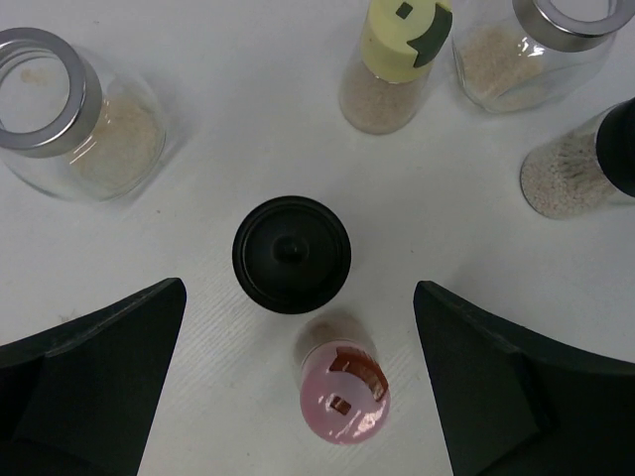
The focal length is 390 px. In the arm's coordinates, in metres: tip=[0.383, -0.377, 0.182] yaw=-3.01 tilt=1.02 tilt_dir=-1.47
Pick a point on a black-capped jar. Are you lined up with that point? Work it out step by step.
Black-capped jar: at (292, 254)
Where the gripper would land if lowered vertically: (297, 290)
Gap right in the image ≈ -0.003 m
Gap up in the image ≈ 0.018 m
Image right, in the arm's axes = (cos(yaw), sin(yaw)) = (cos(-3.01), sin(-3.01)) = (-0.991, -0.131)
Image up, in the arm's axes = (-sin(yaw), cos(yaw)) = (0.131, -0.991)
Move = gap right × image right + gap up × image up = -0.003 × (-0.991, -0.131) + 0.018 × (0.131, -0.991) = (0.005, -0.017) m
Goal = tip + move = (0.383, -0.377) + (0.005, -0.017) = (0.388, -0.394) m
Distance to move = √(0.005² + (-0.017)²) = 0.018 m
Lined up (within 0.02 m)? 0.018 < 0.02, so yes
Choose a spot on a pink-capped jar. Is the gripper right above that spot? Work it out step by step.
Pink-capped jar: at (344, 397)
Where the gripper would land if lowered vertically: (297, 290)
Gap right in the image ≈ 0.024 m
Gap up in the image ≈ -0.053 m
Image right, in the arm's axes = (cos(yaw), sin(yaw)) = (cos(-3.01), sin(-3.01)) = (-0.991, -0.131)
Image up, in the arm's axes = (-sin(yaw), cos(yaw)) = (0.131, -0.991)
Move = gap right × image right + gap up × image up = 0.024 × (-0.991, -0.131) + (-0.053) × (0.131, -0.991) = (-0.031, 0.049) m
Goal = tip + move = (0.383, -0.377) + (-0.031, 0.049) = (0.352, -0.328) m
Distance to move = √((-0.031)² + 0.049²) = 0.058 m
Lined up (within 0.02 m)? 0.058 ≥ 0.02, so no
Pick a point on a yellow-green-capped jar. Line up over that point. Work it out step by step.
Yellow-green-capped jar: at (397, 50)
Where the gripper would land if lowered vertically: (297, 290)
Gap right in the image ≈ 0.053 m
Gap up in the image ≈ 0.132 m
Image right, in the arm's axes = (cos(yaw), sin(yaw)) = (cos(-3.01), sin(-3.01)) = (-0.991, -0.131)
Image up, in the arm's axes = (-sin(yaw), cos(yaw)) = (0.131, -0.991)
Move = gap right × image right + gap up × image up = 0.053 × (-0.991, -0.131) + 0.132 × (0.131, -0.991) = (-0.035, -0.138) m
Goal = tip + move = (0.383, -0.377) + (-0.035, -0.138) = (0.348, -0.515) m
Distance to move = √((-0.035)² + (-0.138)²) = 0.142 m
Already lined up (within 0.02 m)? 0.142 ≥ 0.02, so no
